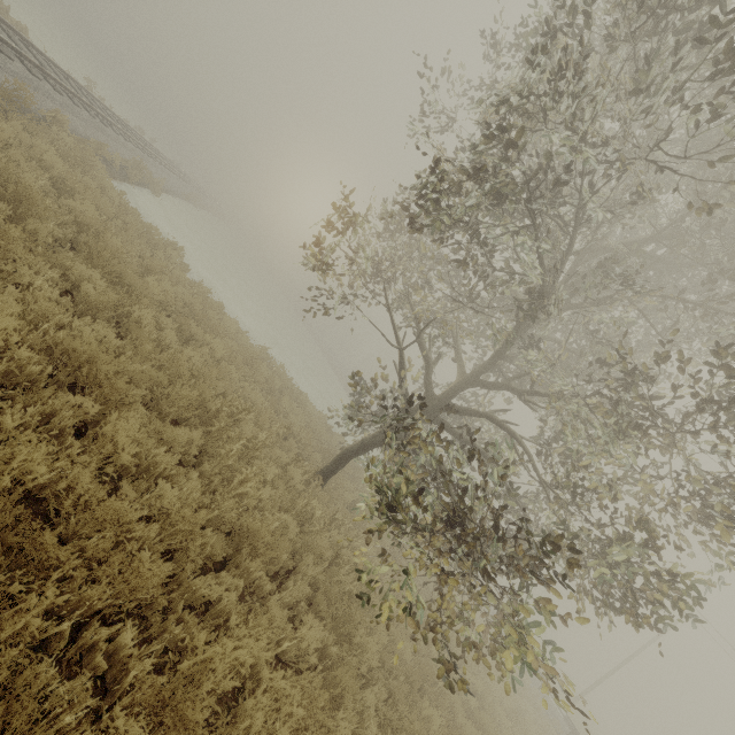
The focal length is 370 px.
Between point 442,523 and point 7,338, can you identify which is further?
point 442,523

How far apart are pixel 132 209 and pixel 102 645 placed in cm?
1233

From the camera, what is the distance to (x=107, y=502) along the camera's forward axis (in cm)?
350

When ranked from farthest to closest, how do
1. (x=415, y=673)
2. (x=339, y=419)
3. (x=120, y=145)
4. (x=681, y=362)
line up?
(x=339, y=419) > (x=120, y=145) > (x=415, y=673) > (x=681, y=362)

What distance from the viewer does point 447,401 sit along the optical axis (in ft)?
32.0

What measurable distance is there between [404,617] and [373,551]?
6668 mm

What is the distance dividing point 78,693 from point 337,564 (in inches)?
215

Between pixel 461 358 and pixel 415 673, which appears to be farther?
pixel 461 358

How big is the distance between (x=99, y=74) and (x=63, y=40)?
9.30m

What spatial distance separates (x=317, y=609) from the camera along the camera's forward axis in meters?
6.00

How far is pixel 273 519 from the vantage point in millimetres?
6766

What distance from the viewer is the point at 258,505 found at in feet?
22.6

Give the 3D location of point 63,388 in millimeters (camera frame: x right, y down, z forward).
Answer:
(-3774, 264, 4566)

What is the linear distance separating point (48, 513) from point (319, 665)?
3.95m

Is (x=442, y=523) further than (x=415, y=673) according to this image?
No

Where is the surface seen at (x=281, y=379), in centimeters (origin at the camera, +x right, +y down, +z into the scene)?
(-337, 48, 1448)

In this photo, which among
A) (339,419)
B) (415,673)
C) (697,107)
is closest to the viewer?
(697,107)

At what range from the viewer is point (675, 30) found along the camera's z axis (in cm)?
530
